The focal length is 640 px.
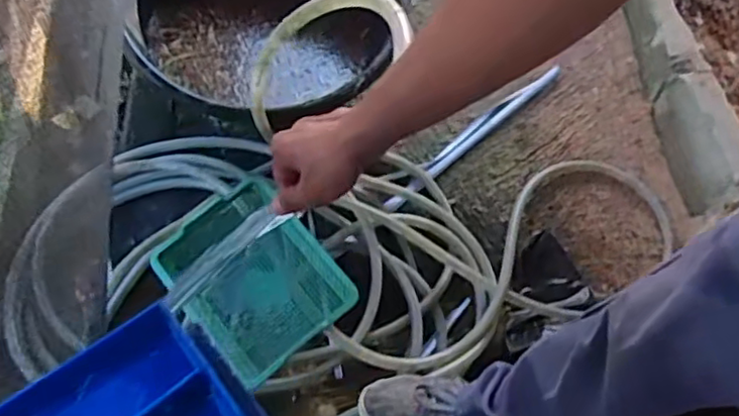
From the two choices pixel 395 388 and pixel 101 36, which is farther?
pixel 101 36

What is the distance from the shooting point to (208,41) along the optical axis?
1271 millimetres

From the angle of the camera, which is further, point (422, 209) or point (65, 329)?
point (422, 209)

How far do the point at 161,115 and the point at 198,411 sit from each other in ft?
3.64

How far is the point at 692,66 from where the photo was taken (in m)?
1.37

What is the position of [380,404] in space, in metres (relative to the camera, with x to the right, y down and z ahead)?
(0.016, 0.291, 0.955)

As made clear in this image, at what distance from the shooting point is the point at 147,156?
1.26m

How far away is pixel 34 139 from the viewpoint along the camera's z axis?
4.544 feet

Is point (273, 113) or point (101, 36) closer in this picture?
point (273, 113)

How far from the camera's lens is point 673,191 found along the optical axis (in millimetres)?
1389

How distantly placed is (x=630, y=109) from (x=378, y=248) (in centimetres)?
69.0

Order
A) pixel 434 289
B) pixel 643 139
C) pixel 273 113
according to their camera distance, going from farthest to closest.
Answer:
pixel 643 139 > pixel 434 289 > pixel 273 113

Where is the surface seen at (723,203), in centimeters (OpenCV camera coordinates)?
(69.6, -0.9, 126.8)

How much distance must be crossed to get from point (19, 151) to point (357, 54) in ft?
2.44

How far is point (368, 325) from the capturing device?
3.806 feet

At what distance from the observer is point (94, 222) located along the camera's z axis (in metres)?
1.22

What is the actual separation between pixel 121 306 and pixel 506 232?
0.75 meters

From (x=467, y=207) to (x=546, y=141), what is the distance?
247 millimetres

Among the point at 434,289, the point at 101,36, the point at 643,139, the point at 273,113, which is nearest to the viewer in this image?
the point at 273,113

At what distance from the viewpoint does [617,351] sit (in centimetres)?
61.4

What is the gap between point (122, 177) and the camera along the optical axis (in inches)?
48.39

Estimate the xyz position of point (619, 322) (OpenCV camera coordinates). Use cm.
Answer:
(23.8, 10.9, 61.5)

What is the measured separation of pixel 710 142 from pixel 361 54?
74.2 centimetres
